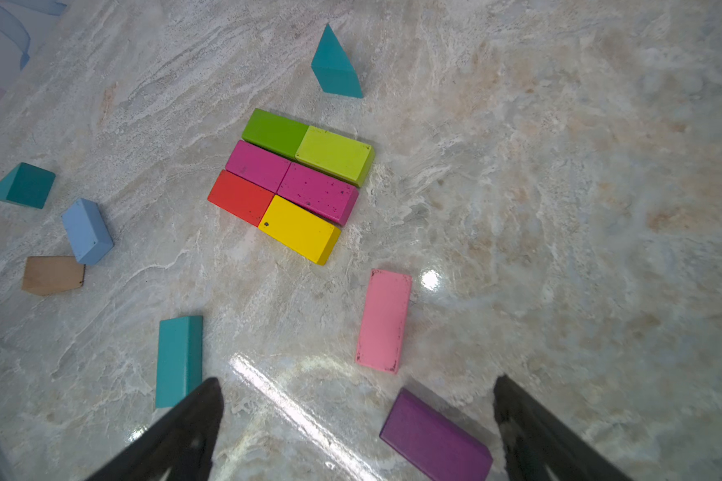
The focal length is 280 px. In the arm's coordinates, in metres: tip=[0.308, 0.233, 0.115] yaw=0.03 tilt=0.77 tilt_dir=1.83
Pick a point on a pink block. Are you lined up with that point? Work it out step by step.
Pink block: at (380, 338)
Where the gripper would land if lowered vertically: (393, 359)
Error right in the image ≈ -0.008 m
Error up in the image ≈ 0.011 m
Image right, in the arm's axes = (cos(yaw), sin(yaw)) = (cos(0.03), sin(0.03)) = (1.000, 0.030)
Image up, in the arm's axes = (-sin(yaw), cos(yaw)) = (-0.030, 1.000)
Move = error right × image right + error up × image up = -0.008 × (1.000, 0.030) + 0.011 × (-0.030, 1.000) = (-0.008, 0.011) m
New position = tip + move = (0.308, 0.233) + (-0.008, 0.011) = (0.300, 0.244) m
Distance to move = √((-0.008)² + 0.011²) = 0.014 m
Lined up (within 0.02 m)? 0.014 < 0.02, so yes
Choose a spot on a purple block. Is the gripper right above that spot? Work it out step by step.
Purple block: at (449, 456)
Where the gripper would land if lowered vertically: (393, 359)
Error right in the image ≈ 0.032 m
Error up in the image ≈ -0.049 m
Image right, in the arm's axes = (cos(yaw), sin(yaw)) = (cos(0.03), sin(0.03)) = (1.000, 0.030)
Image up, in the arm's axes = (-sin(yaw), cos(yaw)) = (-0.030, 1.000)
Move = error right × image right + error up × image up = 0.032 × (1.000, 0.030) + (-0.049) × (-0.030, 1.000) = (0.033, -0.048) m
New position = tip + move = (0.308, 0.233) + (0.033, -0.048) = (0.341, 0.185) m
Distance to move = √(0.033² + (-0.048)²) = 0.058 m
Lined up (within 0.02 m)? 0.058 ≥ 0.02, so no
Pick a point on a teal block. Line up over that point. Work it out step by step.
Teal block: at (180, 331)
Where the gripper would land if lowered vertically: (393, 359)
Error right in the image ≈ -0.168 m
Error up in the image ≈ 0.013 m
Image right, in the arm's axes = (cos(yaw), sin(yaw)) = (cos(0.03), sin(0.03)) = (1.000, 0.030)
Image up, in the arm's axes = (-sin(yaw), cos(yaw)) = (-0.030, 1.000)
Move = error right × image right + error up × image up = -0.168 × (1.000, 0.030) + 0.013 × (-0.030, 1.000) = (-0.168, 0.008) m
New position = tip + move = (0.308, 0.233) + (-0.168, 0.008) = (0.140, 0.241) m
Distance to move = √((-0.168)² + 0.008²) = 0.168 m
Lined up already (within 0.02 m)? 0.168 ≥ 0.02, so no
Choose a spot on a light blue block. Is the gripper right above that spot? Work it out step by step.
Light blue block: at (87, 231)
Where the gripper would land if lowered vertically: (393, 359)
Error right in the image ≈ -0.293 m
Error up in the image ≈ 0.097 m
Image right, in the arm's axes = (cos(yaw), sin(yaw)) = (cos(0.03), sin(0.03)) = (1.000, 0.030)
Image up, in the arm's axes = (-sin(yaw), cos(yaw)) = (-0.030, 1.000)
Move = error right × image right + error up × image up = -0.293 × (1.000, 0.030) + 0.097 × (-0.030, 1.000) = (-0.296, 0.088) m
New position = tip + move = (0.308, 0.233) + (-0.296, 0.088) = (0.012, 0.321) m
Distance to move = √((-0.296)² + 0.088²) = 0.309 m
Lined up (within 0.02 m)? 0.309 ≥ 0.02, so no
